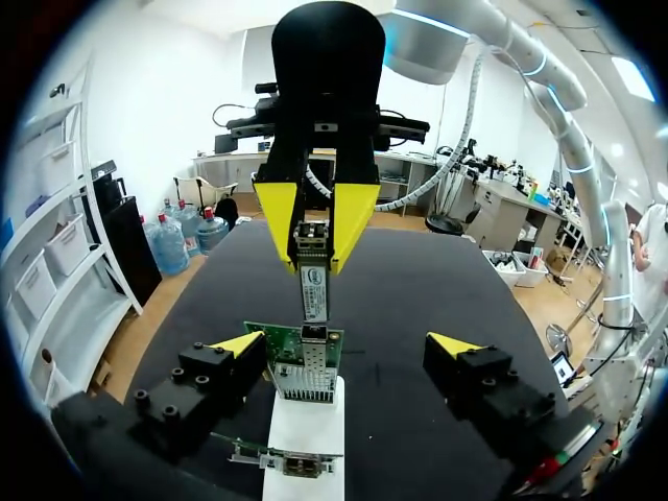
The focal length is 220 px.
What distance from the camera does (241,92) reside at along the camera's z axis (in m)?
2.114

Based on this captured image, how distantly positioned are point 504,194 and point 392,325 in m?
1.836

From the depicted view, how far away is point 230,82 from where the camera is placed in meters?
1.991

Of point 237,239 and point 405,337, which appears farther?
point 237,239

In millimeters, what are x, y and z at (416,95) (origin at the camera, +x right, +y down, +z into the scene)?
(927, -2047, 2155)

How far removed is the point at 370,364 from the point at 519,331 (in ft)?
0.992

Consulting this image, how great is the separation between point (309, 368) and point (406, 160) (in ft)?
7.981

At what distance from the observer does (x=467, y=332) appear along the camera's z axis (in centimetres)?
31.0

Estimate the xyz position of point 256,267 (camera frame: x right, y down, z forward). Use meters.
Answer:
(-0.174, 0.025, 0.409)

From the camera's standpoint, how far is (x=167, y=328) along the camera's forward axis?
10.03 inches

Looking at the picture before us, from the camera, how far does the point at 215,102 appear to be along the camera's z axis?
2.009 m

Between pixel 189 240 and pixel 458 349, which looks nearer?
pixel 458 349

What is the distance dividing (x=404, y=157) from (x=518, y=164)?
5.447 feet

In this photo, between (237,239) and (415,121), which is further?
(237,239)

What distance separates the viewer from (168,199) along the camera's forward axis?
5.076 feet

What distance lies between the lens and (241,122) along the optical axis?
0.118m

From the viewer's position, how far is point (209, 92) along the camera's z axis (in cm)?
179.9
